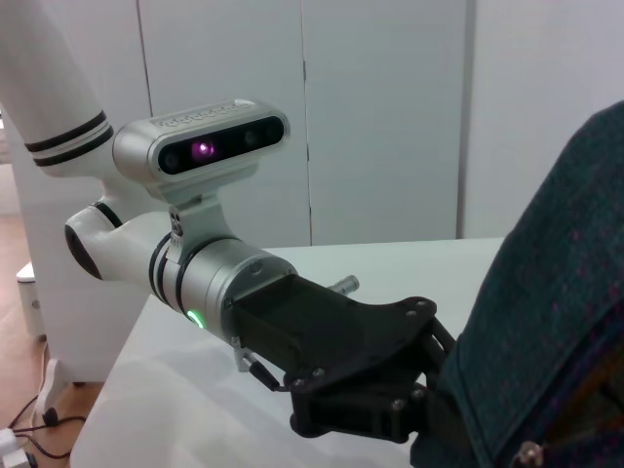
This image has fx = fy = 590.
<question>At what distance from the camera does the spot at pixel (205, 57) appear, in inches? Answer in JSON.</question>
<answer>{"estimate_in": 54.9}</answer>
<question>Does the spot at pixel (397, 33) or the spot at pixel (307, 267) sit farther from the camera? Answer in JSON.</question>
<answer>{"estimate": "spot at pixel (397, 33)"}</answer>
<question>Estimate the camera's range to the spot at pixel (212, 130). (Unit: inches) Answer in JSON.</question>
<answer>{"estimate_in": 12.1}</answer>
